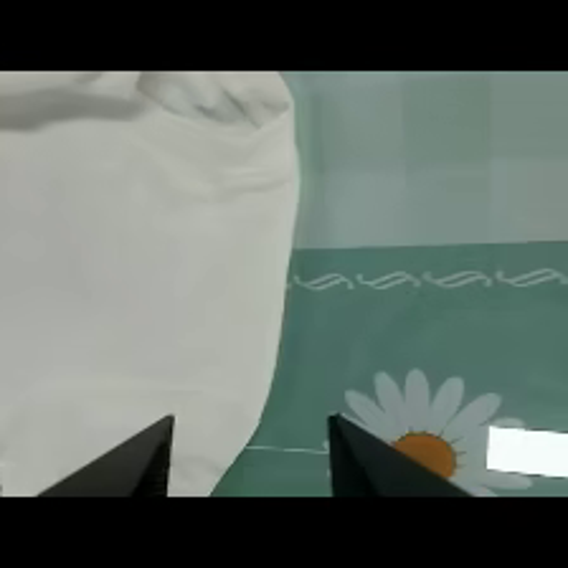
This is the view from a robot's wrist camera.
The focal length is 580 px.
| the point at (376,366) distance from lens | 35.0 cm. |
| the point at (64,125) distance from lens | 33.9 cm. |
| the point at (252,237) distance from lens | 33.8 cm. |
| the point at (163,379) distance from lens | 39.4 cm. |
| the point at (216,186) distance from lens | 33.1 cm. |
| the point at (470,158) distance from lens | 29.6 cm. |
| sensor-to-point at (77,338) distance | 40.2 cm. |
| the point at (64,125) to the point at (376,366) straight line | 23.3 cm. |
